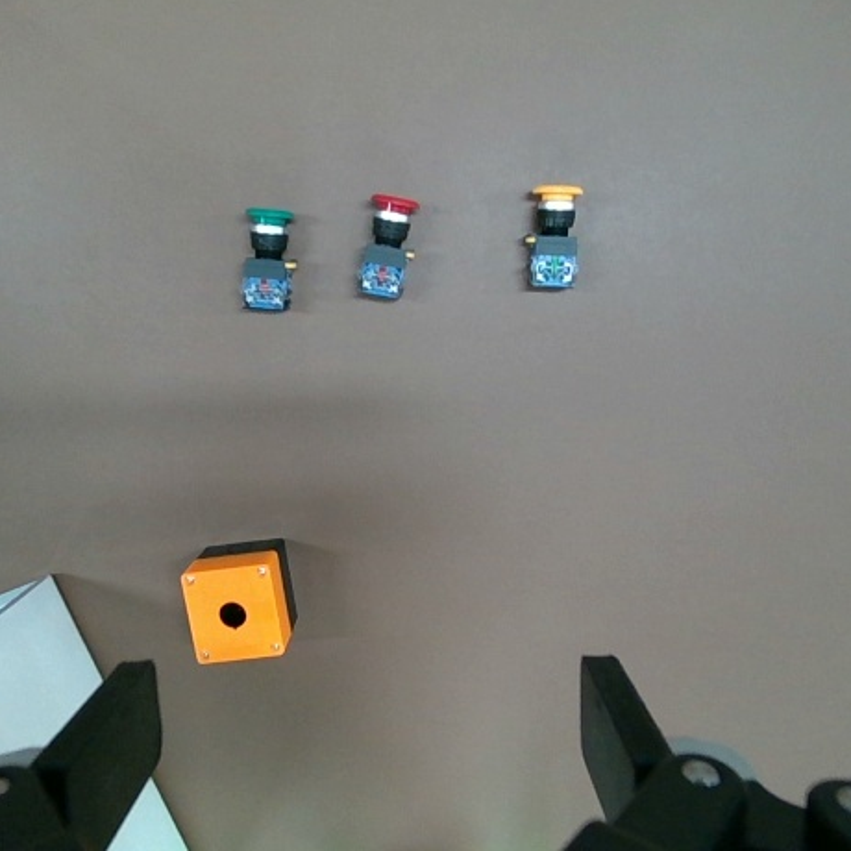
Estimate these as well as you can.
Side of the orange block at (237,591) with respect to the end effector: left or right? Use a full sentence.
Measured against the claw, the orange block at (237,591) lies left.
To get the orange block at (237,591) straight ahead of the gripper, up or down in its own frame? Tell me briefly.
It's down.
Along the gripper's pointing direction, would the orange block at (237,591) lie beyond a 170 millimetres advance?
Yes
